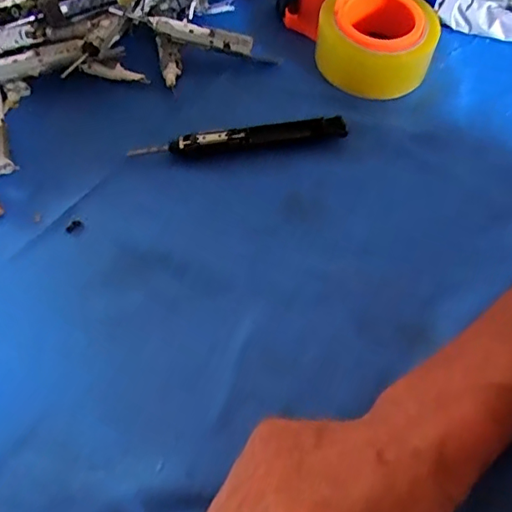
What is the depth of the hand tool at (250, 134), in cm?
41.0
